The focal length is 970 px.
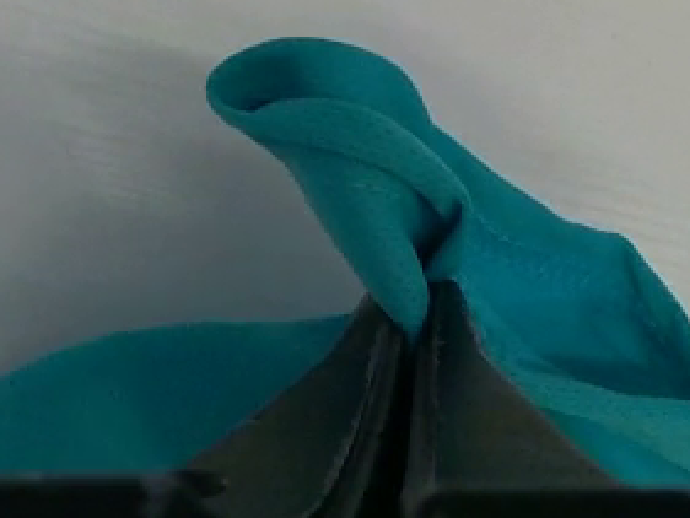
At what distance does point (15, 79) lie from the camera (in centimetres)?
20.1

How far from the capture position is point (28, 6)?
200mm

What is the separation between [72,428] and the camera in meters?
0.204

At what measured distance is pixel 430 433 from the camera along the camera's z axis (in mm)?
88

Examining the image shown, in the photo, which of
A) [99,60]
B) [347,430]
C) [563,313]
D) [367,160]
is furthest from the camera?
[99,60]

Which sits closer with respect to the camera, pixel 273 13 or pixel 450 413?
pixel 450 413

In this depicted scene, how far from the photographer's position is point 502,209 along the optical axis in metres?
0.154

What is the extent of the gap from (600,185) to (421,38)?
64mm

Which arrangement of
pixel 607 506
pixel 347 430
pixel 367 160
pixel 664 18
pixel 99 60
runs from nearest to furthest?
1. pixel 607 506
2. pixel 347 430
3. pixel 367 160
4. pixel 99 60
5. pixel 664 18

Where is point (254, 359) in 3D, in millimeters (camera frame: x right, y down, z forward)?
(-19, 21, 213)

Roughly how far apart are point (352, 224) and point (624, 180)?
13.8 cm

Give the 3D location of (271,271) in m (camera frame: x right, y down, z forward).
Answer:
(-0.016, 0.003, 0.224)

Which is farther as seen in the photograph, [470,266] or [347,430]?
[470,266]

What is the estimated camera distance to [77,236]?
8.22 inches

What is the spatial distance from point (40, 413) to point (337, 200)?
9.7cm

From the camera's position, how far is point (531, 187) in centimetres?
24.4

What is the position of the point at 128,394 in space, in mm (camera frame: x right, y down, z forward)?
(-44, 27, 208)

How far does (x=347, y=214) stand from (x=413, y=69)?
101 millimetres

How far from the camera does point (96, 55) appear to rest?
206 millimetres

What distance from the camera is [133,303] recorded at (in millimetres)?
214

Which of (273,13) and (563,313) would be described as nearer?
(563,313)

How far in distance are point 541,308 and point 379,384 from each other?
69 millimetres
